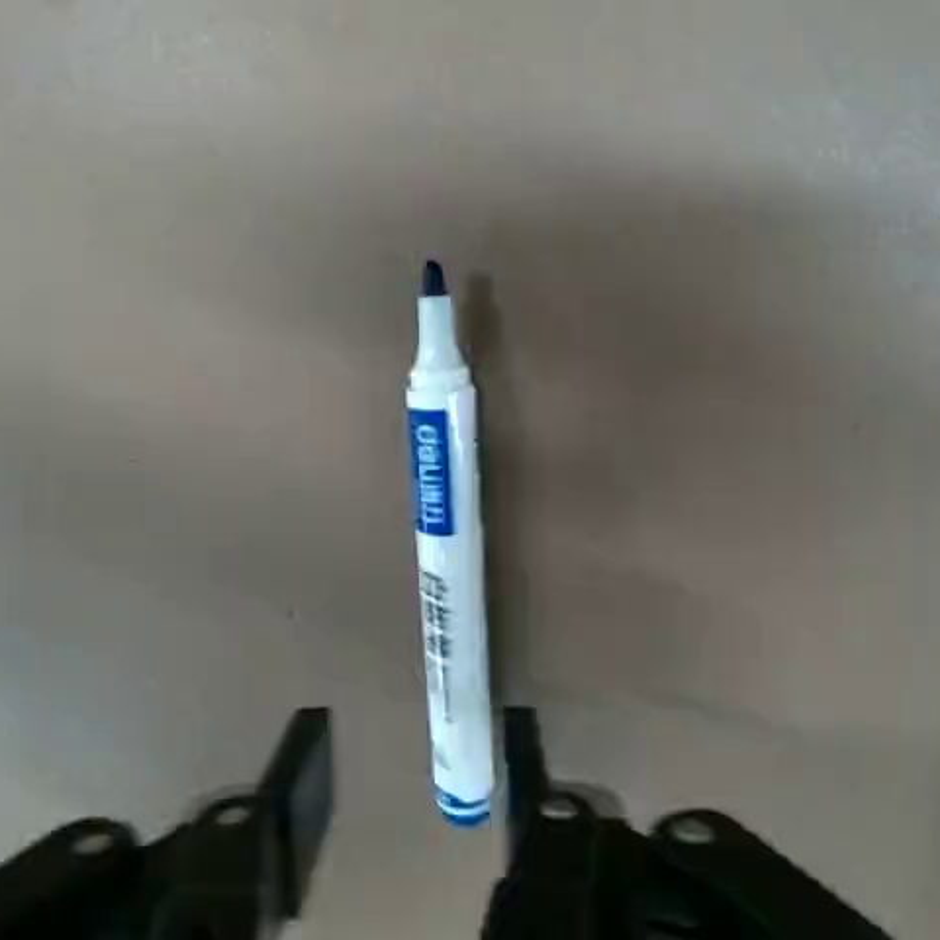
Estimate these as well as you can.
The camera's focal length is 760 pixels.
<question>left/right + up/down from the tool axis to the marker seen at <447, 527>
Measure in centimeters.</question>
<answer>right 0.6 and up 4.1</answer>
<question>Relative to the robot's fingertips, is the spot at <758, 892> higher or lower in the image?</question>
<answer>lower</answer>
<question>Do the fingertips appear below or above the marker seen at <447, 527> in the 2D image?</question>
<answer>below</answer>
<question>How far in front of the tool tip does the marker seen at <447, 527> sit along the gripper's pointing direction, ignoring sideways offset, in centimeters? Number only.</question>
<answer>1.4</answer>
